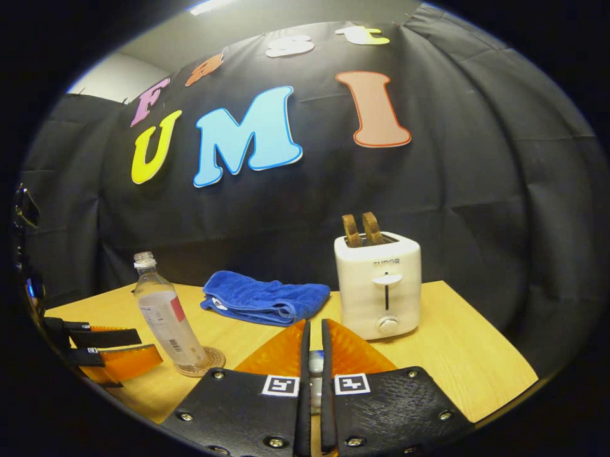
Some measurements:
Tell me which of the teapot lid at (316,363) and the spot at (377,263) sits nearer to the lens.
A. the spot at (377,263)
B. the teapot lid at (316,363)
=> B
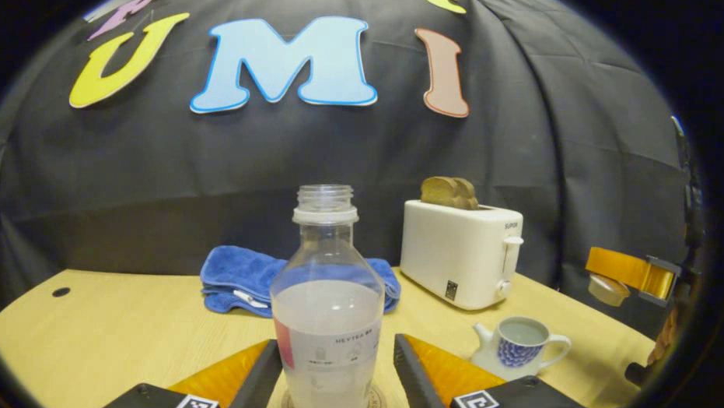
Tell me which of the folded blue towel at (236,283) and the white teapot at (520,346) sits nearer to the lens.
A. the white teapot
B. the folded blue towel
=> A
